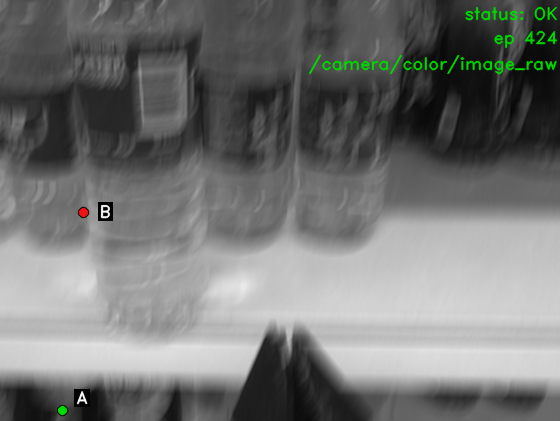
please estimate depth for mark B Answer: Approx. 375 mm
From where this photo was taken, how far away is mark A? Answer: Approx. 507 mm
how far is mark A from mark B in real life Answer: Approx. 235 mm
